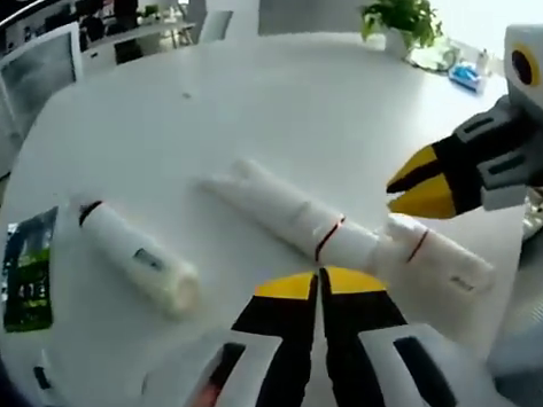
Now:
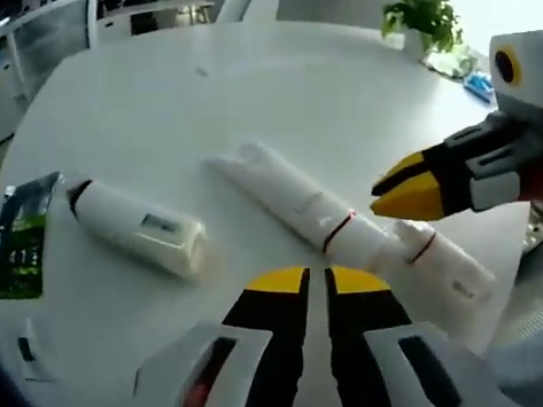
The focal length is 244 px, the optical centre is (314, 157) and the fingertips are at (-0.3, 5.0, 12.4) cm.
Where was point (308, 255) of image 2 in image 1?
[301, 265]
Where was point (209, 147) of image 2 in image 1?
[199, 169]
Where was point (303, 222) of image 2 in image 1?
[294, 234]
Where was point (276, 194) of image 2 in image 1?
[266, 208]
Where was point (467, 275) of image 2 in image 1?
[465, 269]
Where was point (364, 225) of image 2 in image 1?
[354, 230]
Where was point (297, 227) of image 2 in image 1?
[289, 239]
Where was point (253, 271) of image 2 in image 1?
[251, 284]
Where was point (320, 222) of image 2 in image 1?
[312, 232]
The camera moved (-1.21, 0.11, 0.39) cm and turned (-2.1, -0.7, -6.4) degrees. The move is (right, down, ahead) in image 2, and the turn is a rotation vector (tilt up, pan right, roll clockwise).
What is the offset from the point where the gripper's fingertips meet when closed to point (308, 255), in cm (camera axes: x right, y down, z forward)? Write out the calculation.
In image 1: (301, 265)
Lens distortion: too large to triangulate
Estimated depth ≈ 18.4 cm
Right of the camera ≈ -0.5 cm
Down from the camera ≈ 7.8 cm
From the fingertips = (right, down, depth) − fingertips = (-0.5, 7.8, 18.4) − (-0.3, 5.0, 12.4) = (-0.2, 2.8, 6.0) cm
Is that point where the fingertips would close? no
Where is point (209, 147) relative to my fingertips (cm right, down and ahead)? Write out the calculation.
In image 1: (199, 169)
Lens distortion: small
Without the rotation = (199, 169) rotated by (2.1, 0.7, 6.4) degrees = (203, 147)
Disparity in x = 203 − 209 = -6 px, too small to triangulate
Estimated depth ≈ 26.2 cm
Right of the camera ≈ -12.0 cm
Down from the camera ≈ -1.2 cm
From the fingertips = (right, down, depth) − fingertips = (-12.0, -1.2, 26.2) − (-0.3, 5.0, 12.4) = (-11.7, -6.2, 13.8) cm
Is that point where the fingertips would close? no
